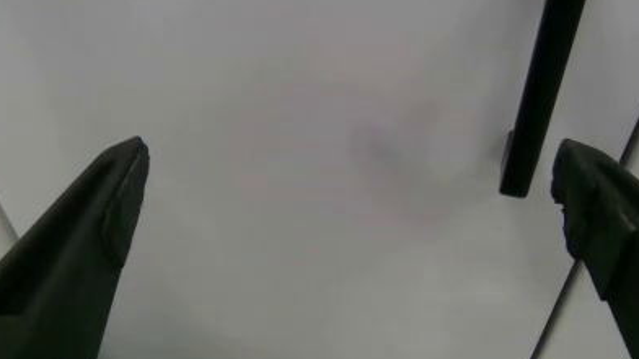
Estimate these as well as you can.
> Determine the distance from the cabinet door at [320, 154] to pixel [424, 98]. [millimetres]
It's about 61 mm.
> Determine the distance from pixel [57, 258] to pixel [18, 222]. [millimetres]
It's about 373 mm.
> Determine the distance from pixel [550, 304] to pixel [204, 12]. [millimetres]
It's about 213 mm.
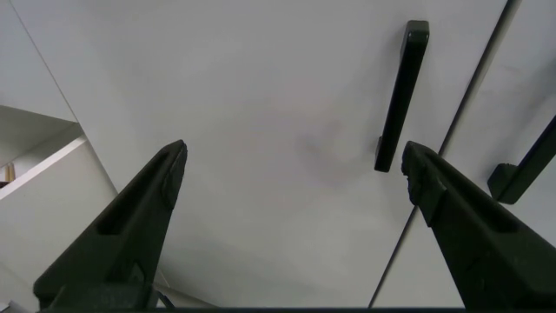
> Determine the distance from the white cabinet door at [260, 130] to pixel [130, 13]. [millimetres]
It's about 138 mm.
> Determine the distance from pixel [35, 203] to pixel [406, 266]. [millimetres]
It's about 418 mm.
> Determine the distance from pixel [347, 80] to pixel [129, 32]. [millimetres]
It's about 182 mm.
